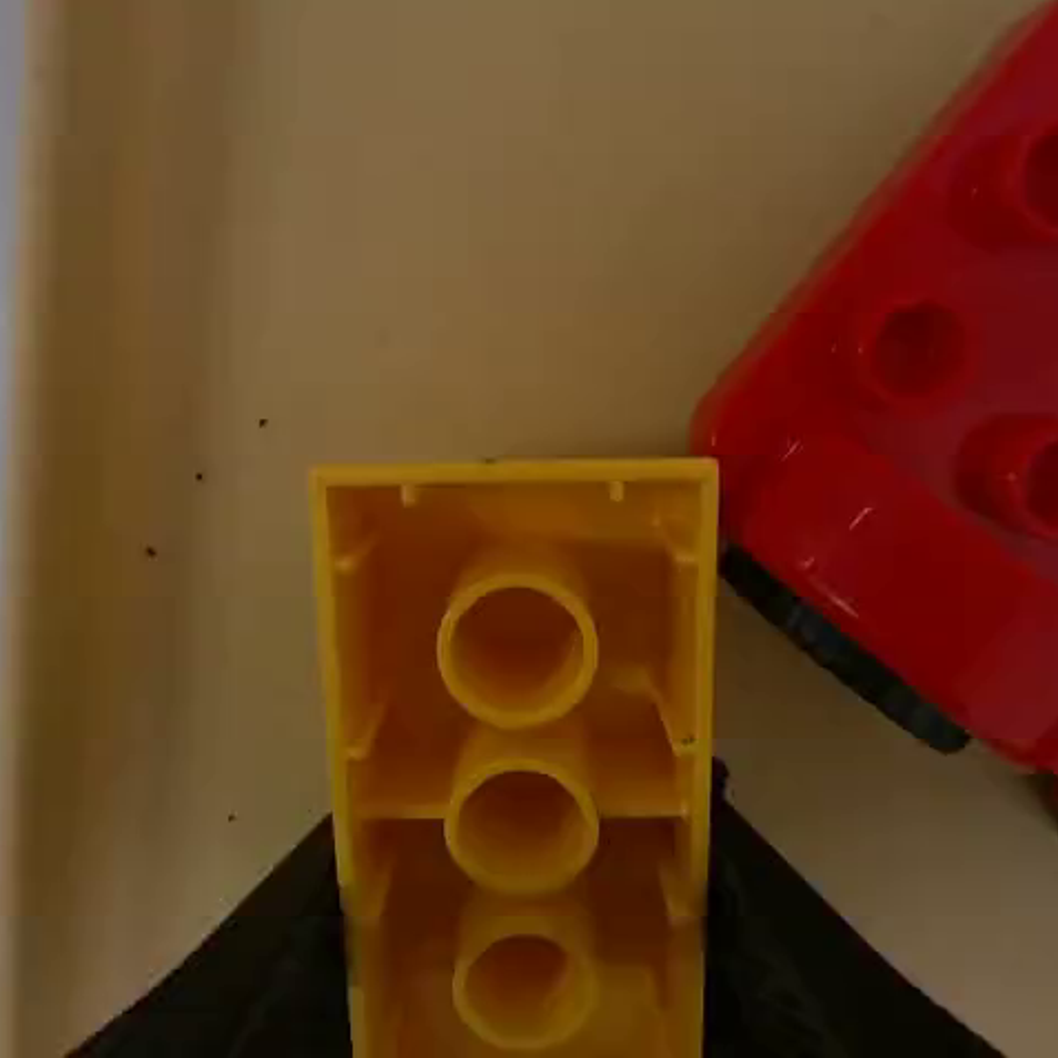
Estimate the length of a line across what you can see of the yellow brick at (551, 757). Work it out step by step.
Actual size ≈ 3.3 cm
Opposite edges: (331, 757), (710, 757)
Size in the image = 710 - 331 = 379 px
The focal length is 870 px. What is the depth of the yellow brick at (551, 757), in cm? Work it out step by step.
Distance from the camera = focal length · actual size / size in the image = 870 · 3.3 / 379 = 7.6 cm
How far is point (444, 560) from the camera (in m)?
0.081
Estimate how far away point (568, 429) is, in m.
0.091
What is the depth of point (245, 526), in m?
0.093
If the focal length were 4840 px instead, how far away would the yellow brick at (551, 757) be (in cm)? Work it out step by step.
Distance from the camera = focal length · actual size / size in the image = 4840 · 3.3 / 379 = 42.1 cm
